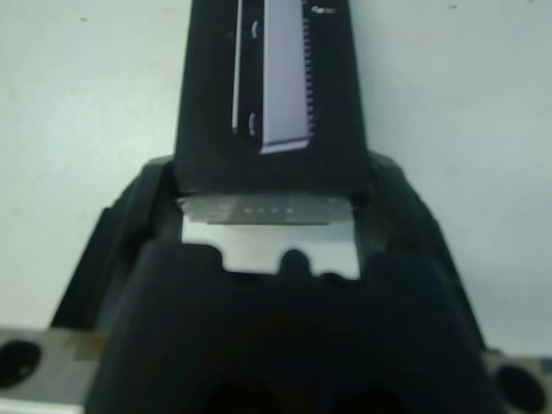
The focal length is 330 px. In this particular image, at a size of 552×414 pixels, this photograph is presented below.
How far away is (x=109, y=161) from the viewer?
15.4cm

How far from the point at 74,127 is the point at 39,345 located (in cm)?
13.4

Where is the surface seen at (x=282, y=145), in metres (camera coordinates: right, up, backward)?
(0.002, 0.018, -0.096)

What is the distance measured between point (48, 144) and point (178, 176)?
103 mm

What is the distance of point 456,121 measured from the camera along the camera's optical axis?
0.150 meters

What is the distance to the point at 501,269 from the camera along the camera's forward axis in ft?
0.480

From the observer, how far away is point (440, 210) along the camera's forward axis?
14.8 cm

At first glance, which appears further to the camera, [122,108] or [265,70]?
[122,108]

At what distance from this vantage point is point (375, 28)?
0.153 metres

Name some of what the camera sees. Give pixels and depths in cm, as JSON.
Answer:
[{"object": "lid", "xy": [271, 61], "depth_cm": 10.4}]

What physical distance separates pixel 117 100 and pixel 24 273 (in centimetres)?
9.1

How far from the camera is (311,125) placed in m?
0.098

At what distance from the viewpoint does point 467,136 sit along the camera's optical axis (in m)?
0.149

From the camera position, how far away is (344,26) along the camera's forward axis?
0.356 feet

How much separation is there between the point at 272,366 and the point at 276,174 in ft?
0.192

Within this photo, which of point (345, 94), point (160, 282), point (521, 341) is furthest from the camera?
point (521, 341)

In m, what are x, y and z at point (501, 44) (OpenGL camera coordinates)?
(0.103, 0.074, -0.151)

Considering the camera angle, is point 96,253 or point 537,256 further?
point 537,256
